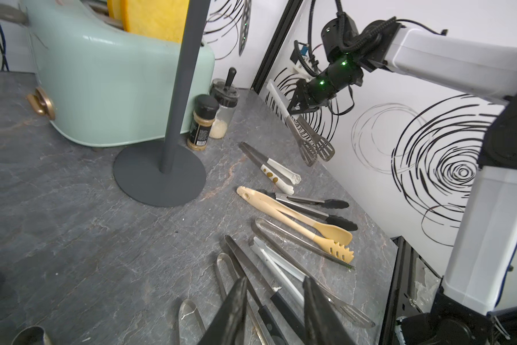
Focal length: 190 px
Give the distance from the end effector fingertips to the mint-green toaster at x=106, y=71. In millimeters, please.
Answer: About 296 mm
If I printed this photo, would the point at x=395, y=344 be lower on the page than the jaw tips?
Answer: Yes
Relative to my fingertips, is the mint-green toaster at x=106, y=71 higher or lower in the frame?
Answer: Higher
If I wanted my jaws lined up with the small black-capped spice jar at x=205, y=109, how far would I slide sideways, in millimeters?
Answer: 121 mm left
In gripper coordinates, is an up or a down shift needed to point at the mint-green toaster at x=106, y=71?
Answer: Up
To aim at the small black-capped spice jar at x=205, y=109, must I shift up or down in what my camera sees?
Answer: Up
